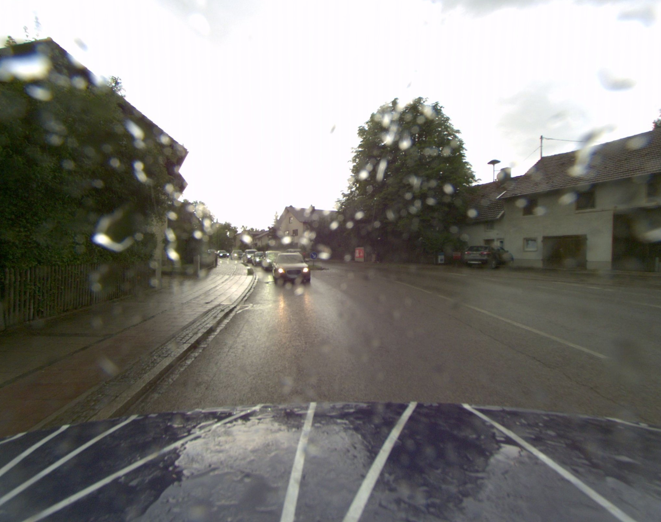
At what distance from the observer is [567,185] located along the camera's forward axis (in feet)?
65.4

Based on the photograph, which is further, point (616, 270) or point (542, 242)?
point (542, 242)

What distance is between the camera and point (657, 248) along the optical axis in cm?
1683

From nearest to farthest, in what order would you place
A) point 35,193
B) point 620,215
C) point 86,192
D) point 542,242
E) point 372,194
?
point 35,193
point 86,192
point 620,215
point 542,242
point 372,194

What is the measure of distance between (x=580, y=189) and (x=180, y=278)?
81.4 feet

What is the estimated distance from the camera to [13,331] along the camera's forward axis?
4.92m

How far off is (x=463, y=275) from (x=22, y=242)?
58.4ft

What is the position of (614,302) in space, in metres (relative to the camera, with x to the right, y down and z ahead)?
(7.98, 1.14, 8.94)

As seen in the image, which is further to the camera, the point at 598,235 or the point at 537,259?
the point at 537,259

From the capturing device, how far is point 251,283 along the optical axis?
15.2 metres

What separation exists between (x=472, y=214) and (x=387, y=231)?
8.05 metres

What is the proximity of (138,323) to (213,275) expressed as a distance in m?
12.2

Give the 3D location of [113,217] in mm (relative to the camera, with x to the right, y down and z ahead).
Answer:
(-5766, -1161, 7481)

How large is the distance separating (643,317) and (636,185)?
1568 centimetres

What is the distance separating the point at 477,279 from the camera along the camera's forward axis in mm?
14684

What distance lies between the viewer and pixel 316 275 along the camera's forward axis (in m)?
18.9

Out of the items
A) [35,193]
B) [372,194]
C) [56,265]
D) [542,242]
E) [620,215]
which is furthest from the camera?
[372,194]

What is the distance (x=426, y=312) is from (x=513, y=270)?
1546cm

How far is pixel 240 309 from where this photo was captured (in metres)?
8.54

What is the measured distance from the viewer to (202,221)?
2378 inches

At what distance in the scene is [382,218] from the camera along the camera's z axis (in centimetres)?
2492

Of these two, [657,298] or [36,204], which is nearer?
[36,204]

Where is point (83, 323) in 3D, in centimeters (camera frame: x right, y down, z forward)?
(-524, 132, 598)
